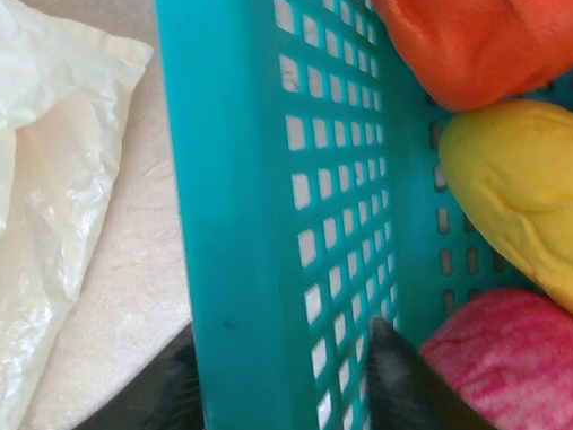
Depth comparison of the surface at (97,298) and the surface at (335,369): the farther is the surface at (97,298).
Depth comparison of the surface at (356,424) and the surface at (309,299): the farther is the surface at (356,424).
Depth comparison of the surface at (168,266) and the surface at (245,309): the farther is the surface at (168,266).
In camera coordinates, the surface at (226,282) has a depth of 66 millimetres.
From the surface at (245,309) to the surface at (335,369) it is 35 millimetres.
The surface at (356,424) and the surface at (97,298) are 134 millimetres apart.
